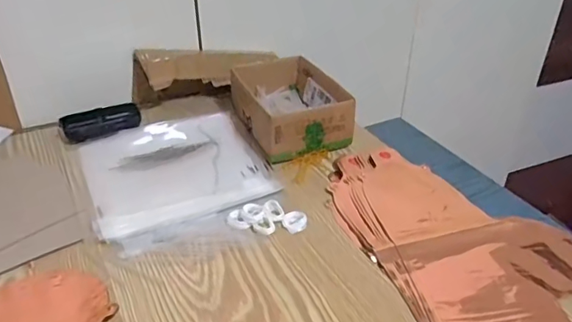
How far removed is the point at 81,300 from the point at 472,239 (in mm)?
390

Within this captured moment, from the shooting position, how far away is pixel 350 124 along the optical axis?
664mm

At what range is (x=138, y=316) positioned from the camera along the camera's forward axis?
1.457 feet

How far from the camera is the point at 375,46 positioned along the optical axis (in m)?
1.156

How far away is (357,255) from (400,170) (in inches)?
6.22

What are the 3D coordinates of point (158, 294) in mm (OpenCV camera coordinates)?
(-123, 129, 466)

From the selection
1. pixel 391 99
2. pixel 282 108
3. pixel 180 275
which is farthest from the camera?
pixel 391 99

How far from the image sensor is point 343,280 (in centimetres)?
48.0

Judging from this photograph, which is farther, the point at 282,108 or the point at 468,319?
the point at 282,108

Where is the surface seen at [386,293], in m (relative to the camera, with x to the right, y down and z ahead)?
(0.097, 0.128, 0.464)

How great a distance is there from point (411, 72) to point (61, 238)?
844mm

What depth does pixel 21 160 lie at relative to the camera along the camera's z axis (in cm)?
66.1

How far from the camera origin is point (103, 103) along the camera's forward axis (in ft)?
2.586

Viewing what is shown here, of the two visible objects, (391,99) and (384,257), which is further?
(391,99)

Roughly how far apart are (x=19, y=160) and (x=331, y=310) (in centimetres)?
47.9

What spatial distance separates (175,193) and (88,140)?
20.4 cm

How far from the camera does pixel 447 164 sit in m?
0.719

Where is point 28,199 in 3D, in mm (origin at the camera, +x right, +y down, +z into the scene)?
(-312, 46, 585)

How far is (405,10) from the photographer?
1.029m

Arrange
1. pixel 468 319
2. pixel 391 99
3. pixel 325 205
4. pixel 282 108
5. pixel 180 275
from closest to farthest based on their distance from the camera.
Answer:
1. pixel 468 319
2. pixel 180 275
3. pixel 325 205
4. pixel 282 108
5. pixel 391 99

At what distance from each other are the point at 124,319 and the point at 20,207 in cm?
23.4

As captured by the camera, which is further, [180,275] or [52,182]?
[52,182]

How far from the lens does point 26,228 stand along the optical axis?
21.41 inches
